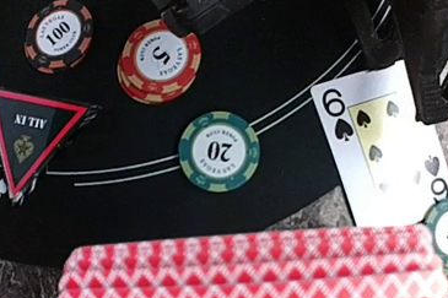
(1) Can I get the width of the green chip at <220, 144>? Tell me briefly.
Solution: To fit around the green chip at <220, 144>, the fingers should spread 1.5 in.
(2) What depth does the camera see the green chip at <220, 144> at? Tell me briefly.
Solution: The green chip at <220, 144> has a depth from the camera of 8.1 in.
